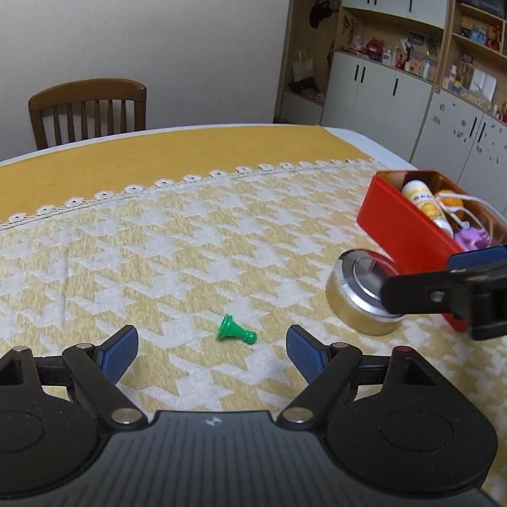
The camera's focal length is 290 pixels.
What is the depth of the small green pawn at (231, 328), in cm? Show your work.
True span ≈ 2.4 cm
Edge pixels: (219, 326), (255, 332)
Span in pixels = √((255 − 219)² + (332 − 326)²) = 36 px
Distance = focal length × true span / span in pixels = 290 × 2.4 / 36 = 19.3 cm
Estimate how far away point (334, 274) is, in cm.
21.4
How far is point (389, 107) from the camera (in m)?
1.69
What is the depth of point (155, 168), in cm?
35.3
